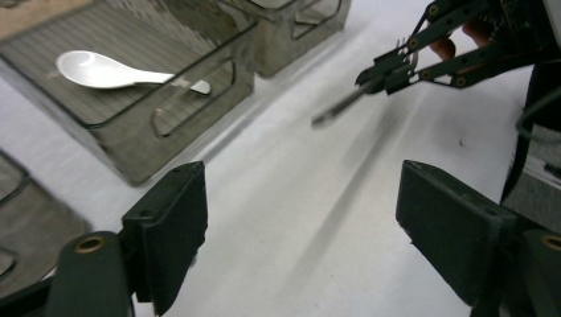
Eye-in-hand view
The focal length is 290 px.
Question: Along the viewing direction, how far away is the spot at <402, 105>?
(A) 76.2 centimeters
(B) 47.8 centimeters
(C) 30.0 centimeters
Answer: (C) 30.0 centimeters

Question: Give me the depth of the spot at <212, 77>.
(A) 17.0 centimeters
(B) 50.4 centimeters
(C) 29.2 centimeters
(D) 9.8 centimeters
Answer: (C) 29.2 centimeters

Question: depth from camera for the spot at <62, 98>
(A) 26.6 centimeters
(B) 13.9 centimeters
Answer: (A) 26.6 centimeters

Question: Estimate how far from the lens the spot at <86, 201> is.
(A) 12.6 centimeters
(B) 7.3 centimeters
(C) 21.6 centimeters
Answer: (C) 21.6 centimeters

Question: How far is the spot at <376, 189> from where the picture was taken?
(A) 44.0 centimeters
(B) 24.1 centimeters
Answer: (B) 24.1 centimeters

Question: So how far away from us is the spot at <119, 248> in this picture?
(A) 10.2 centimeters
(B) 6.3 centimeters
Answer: (B) 6.3 centimeters

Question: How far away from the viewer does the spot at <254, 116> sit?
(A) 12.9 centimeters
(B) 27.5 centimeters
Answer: (B) 27.5 centimeters

